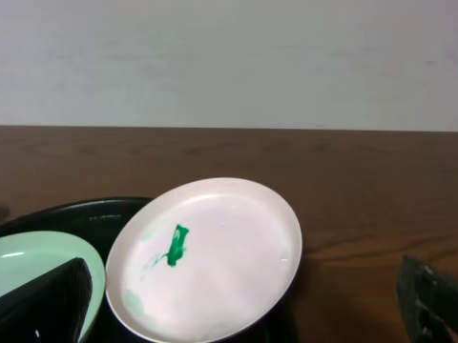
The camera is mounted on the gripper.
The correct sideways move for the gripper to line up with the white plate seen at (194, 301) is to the left.
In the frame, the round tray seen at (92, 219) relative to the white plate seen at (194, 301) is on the left.
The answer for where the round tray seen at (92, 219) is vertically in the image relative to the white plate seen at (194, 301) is up.
